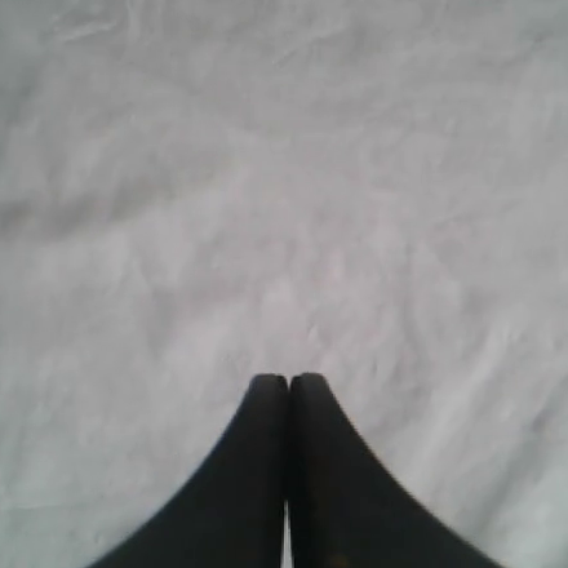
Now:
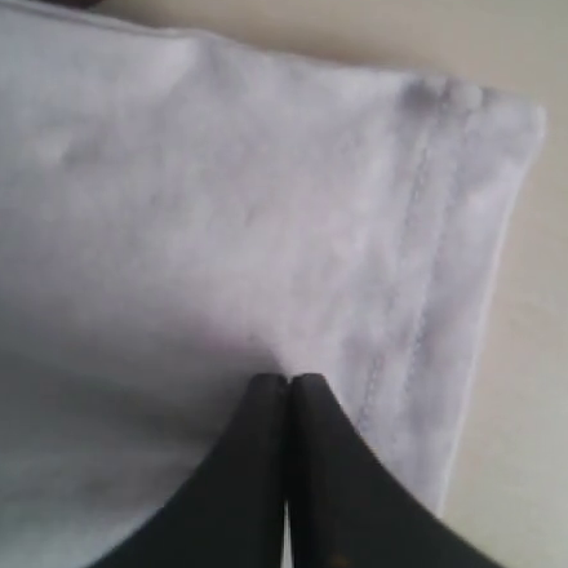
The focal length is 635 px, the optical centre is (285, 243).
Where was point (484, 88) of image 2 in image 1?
out of view
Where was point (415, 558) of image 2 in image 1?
on the gripper
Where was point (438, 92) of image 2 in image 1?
out of view
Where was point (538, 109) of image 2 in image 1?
out of view
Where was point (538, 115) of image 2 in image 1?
out of view
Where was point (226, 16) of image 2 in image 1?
out of view
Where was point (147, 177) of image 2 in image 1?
out of view
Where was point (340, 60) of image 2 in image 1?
out of view
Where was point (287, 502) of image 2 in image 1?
on the gripper
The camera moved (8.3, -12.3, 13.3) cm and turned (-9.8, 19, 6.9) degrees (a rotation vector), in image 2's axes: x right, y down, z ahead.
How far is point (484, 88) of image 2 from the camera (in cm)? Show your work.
Match in image 1: out of view, so can't triangulate
Depth by eye: about 12.9 cm
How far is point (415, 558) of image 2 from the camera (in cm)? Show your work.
Match in image 1: it moves with the camera, so can't triangulate
Depth by eye: about 6.4 cm
